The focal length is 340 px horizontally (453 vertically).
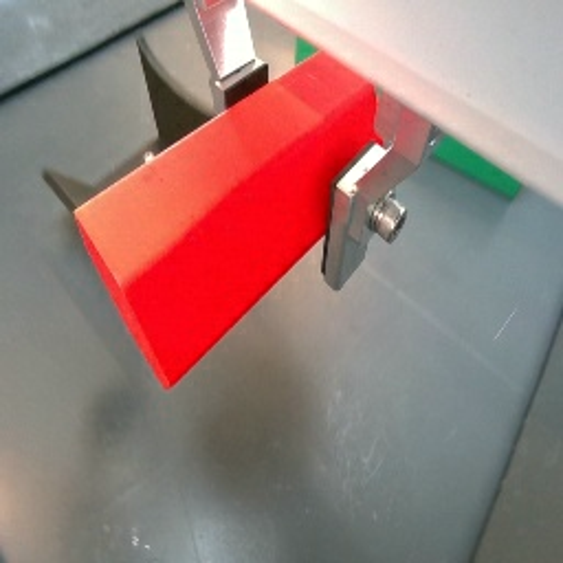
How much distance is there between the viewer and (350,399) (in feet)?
0.69

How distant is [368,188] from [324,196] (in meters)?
0.03

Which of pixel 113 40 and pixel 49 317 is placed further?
pixel 113 40

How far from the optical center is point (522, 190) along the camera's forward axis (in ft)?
0.96

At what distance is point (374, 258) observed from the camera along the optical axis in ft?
0.85

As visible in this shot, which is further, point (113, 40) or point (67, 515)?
point (113, 40)

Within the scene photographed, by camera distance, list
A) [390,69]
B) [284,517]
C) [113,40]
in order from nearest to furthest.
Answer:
1. [390,69]
2. [284,517]
3. [113,40]

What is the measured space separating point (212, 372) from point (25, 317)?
0.14 m

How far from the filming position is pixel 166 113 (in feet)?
0.95

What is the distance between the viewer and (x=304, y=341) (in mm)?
228

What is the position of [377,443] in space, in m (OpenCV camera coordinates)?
(0.059, 0.070, 0.198)

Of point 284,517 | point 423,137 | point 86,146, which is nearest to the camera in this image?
point 423,137

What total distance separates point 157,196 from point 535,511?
19.8 centimetres

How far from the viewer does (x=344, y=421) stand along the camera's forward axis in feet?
0.67

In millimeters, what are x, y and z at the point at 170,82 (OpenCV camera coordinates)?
(-82, -117, 267)

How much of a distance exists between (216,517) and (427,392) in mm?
136

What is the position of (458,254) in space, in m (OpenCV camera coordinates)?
(0.141, -0.016, 0.261)

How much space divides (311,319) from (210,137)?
136 mm

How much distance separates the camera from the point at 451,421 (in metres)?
0.20

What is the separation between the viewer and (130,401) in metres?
0.21

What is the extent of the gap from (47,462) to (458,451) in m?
0.23

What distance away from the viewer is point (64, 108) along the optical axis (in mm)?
354

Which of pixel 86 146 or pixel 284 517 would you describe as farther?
pixel 86 146
